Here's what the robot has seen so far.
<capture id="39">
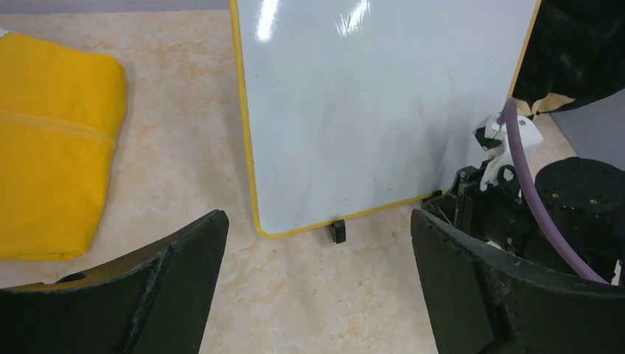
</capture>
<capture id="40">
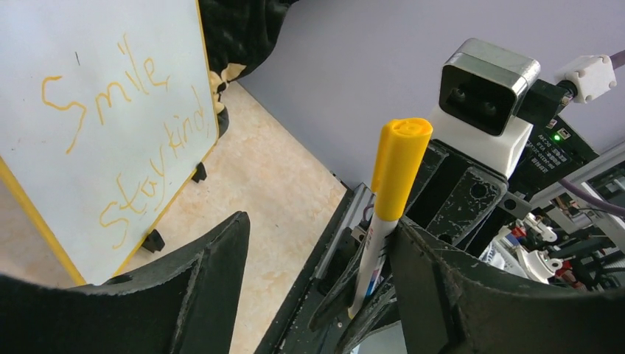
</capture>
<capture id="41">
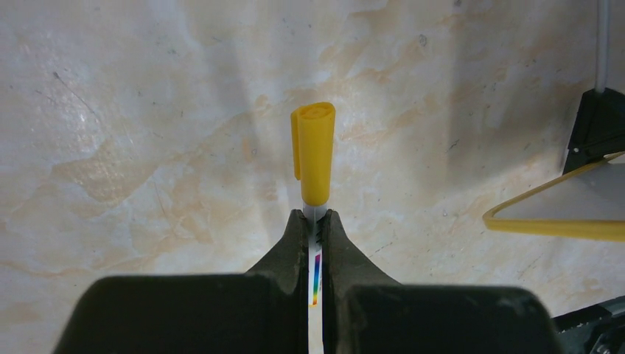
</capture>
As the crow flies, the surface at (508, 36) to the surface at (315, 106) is 14 cm.
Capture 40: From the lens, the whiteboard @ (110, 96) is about 32 cm away.
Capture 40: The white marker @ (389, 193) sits 10 cm from the camera.
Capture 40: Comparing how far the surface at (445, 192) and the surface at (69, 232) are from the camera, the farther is the surface at (69, 232).
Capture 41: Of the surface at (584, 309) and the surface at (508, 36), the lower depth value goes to the surface at (508, 36).
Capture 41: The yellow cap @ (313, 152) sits 10 cm from the camera.
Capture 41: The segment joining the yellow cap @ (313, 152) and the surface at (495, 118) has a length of 15 cm.
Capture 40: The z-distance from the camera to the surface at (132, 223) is 37 cm.
